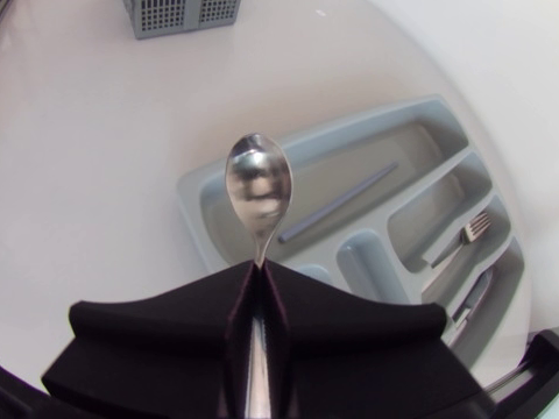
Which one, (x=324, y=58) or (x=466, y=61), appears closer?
(x=324, y=58)

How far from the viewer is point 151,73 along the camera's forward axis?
234mm

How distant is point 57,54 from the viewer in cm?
20.4

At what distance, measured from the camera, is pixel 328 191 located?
0.24m

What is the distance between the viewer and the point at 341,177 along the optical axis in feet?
0.84

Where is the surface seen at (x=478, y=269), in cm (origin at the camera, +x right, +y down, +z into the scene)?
(23.8, 7.4, 24.5)

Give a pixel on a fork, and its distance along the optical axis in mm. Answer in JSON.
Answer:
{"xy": [465, 234], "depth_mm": 287}

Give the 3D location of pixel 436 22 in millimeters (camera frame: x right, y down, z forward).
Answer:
(386, -435, 430)

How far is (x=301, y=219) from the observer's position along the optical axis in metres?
0.23

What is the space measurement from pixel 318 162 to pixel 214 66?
0.16 meters

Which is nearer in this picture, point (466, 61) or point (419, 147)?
point (419, 147)

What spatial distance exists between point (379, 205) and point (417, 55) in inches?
19.33

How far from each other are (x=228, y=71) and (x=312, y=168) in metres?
0.15

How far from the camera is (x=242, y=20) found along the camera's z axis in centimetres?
31.4

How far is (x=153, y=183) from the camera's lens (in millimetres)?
198

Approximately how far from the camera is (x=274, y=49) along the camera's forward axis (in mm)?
305

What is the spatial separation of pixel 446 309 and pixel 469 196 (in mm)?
167

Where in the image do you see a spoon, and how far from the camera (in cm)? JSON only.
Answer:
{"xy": [257, 187], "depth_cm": 10.9}

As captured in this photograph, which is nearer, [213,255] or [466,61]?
[213,255]

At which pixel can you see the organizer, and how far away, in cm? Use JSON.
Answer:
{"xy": [204, 210], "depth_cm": 17.8}
